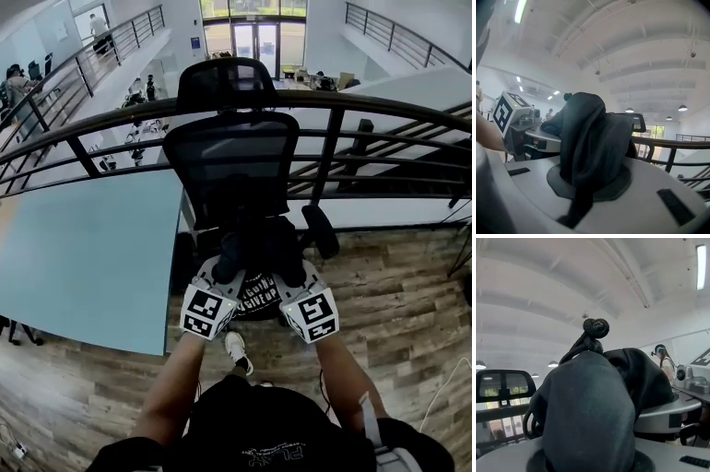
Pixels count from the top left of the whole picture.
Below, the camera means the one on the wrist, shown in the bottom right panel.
How far away from the viewer does the surface at (545, 323) sit?
A) 1.26 metres
B) 2.14 metres
C) 3.63 metres
C
what is distance of the surface at (618, 343) to the camera
A) 1.91 metres
B) 8.13 metres
C) 16.77 metres
D) 3.94 metres
D
Which is closer to where the photo was taken from, the surface at (608, 345) or the surface at (554, 314)?
A) the surface at (554, 314)
B) the surface at (608, 345)
A
